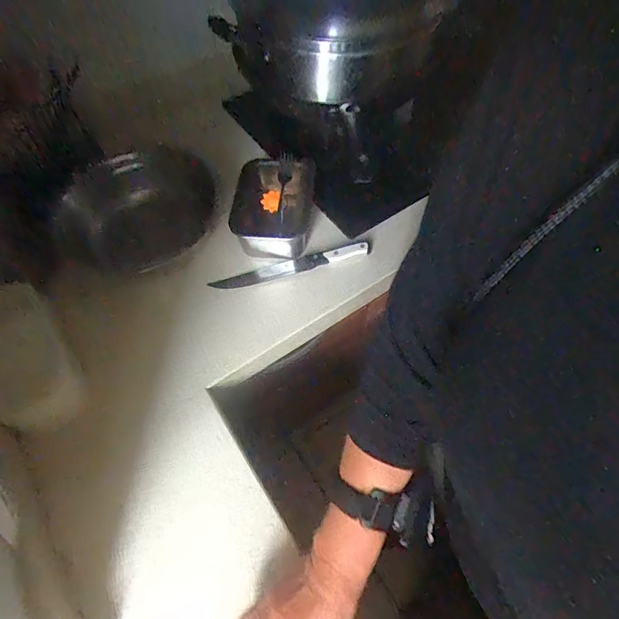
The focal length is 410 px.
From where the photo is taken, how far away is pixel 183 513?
0.482 m

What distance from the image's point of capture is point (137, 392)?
0.578 metres

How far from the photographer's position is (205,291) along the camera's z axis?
61.5 cm

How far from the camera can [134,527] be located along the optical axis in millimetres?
473

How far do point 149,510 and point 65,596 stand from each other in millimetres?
109

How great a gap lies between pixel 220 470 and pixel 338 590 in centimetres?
19.9

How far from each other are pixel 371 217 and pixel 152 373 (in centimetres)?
46.5

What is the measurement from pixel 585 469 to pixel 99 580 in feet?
1.713

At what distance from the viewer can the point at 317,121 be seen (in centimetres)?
59.4

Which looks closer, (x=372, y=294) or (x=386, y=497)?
(x=386, y=497)

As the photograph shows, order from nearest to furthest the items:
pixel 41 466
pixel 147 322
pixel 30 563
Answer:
1. pixel 30 563
2. pixel 41 466
3. pixel 147 322

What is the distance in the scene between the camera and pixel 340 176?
66.5 centimetres

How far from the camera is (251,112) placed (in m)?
0.729

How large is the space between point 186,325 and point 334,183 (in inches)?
12.83

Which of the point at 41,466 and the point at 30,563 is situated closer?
the point at 30,563

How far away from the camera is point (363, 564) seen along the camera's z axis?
0.369 meters

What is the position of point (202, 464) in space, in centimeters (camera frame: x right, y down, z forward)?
(-13.2, 19.2, 50.3)

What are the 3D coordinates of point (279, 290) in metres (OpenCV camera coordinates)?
(-0.046, -0.028, 0.615)

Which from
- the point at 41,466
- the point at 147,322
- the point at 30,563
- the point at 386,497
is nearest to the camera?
the point at 386,497

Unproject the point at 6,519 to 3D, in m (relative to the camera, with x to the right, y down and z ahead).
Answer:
(-0.239, 0.165, 0.321)

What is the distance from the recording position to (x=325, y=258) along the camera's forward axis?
2.057 feet

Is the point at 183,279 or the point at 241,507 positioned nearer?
the point at 241,507

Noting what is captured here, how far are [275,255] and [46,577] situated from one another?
479 millimetres
